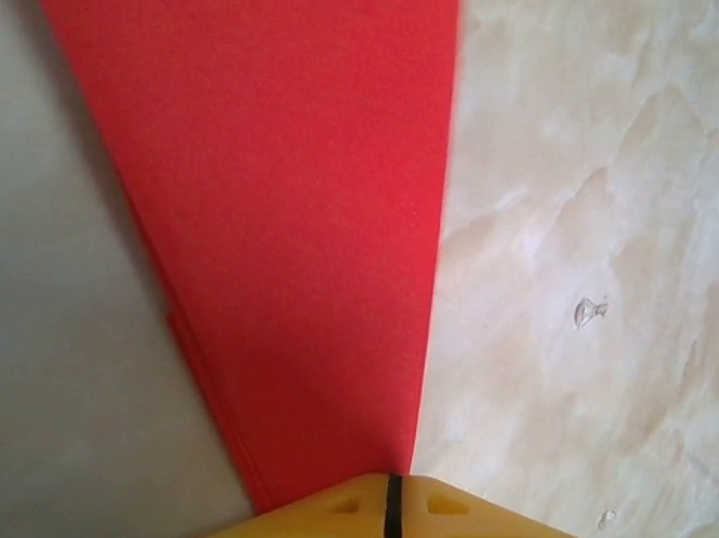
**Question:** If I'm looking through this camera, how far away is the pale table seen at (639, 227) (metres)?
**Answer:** About 0.134 m

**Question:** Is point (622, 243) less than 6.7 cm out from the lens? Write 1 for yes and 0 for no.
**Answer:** 0

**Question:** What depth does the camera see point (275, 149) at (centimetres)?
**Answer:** About 6.7 cm

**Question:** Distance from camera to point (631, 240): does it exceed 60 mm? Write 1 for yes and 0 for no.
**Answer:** 1

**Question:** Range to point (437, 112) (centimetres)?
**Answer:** About 8.2 cm

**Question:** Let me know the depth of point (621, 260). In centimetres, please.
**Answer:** About 13.1 cm

